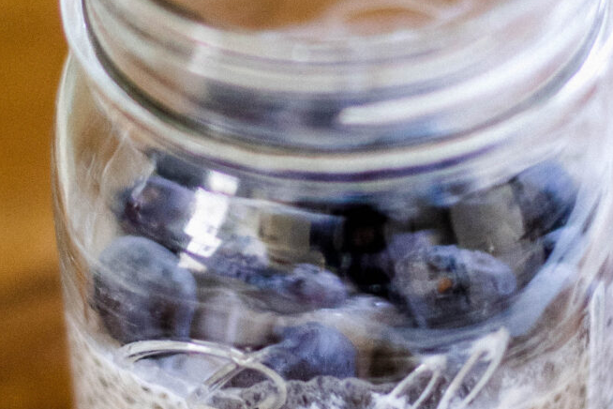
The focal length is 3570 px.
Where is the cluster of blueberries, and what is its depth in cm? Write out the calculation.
Pixel: (332, 272)
Opposite edges: (92, 281), (567, 266)
Apparent size = √((567 - 92)² + (281 - 266)²) = 475 px
Physical size ≈ 6.1 cm
Depth = focal length · physical size / apparent size = 3570 · 6.1 / 475 = 45.8 cm
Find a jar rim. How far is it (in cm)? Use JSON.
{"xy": [307, 48], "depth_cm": 43.6}
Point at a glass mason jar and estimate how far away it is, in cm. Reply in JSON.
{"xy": [351, 204], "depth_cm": 45.5}
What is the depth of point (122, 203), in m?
0.475
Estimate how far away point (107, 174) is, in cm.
48.1
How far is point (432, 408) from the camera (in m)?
0.463
